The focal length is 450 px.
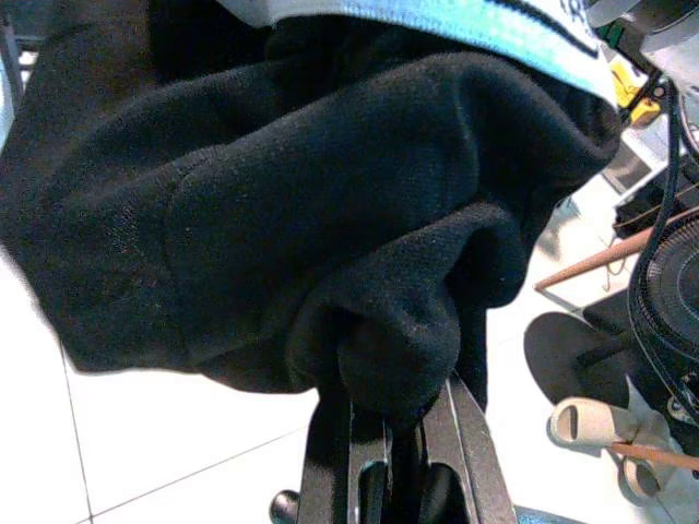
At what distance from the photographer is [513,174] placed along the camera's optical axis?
3.13 inches

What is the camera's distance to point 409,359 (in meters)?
0.068

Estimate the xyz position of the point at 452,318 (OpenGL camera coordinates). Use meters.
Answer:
(0.016, -0.009, -0.072)

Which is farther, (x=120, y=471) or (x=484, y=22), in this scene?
(x=120, y=471)

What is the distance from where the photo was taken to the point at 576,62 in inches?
3.00

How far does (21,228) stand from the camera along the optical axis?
0.305 feet

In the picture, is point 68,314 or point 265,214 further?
point 68,314

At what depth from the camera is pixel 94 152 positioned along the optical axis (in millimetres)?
85

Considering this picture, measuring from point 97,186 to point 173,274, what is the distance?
0.076 ft

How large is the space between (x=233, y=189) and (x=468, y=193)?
3.9 cm

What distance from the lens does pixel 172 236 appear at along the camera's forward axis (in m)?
0.080

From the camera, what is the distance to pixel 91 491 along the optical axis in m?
0.691

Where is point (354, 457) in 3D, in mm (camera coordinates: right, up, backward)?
(0, -30, -67)

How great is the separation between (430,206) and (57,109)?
0.109 meters

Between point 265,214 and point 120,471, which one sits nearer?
point 265,214

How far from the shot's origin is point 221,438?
0.798 meters

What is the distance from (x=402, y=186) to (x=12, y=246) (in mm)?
85

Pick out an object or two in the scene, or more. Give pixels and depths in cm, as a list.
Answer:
- black cloth (329, 251): 7.7 cm
